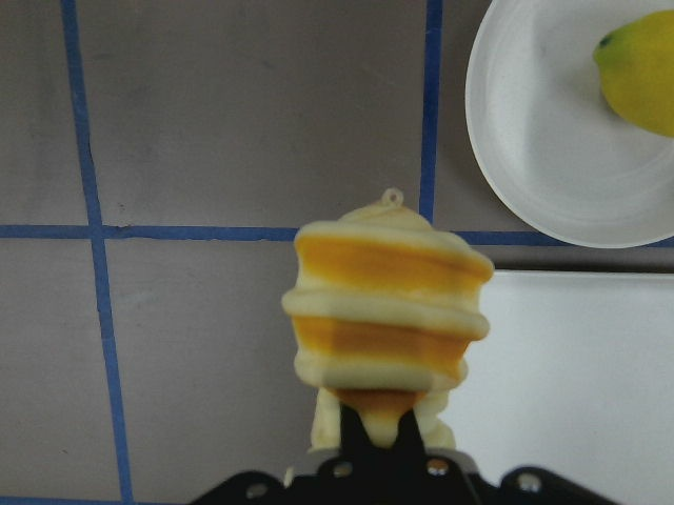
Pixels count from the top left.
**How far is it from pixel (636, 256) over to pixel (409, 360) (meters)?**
0.276 m

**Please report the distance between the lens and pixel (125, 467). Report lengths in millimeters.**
406 mm

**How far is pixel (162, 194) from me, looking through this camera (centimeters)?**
34.7 cm

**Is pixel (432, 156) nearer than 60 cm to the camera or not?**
Yes

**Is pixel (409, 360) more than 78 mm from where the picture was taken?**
Yes

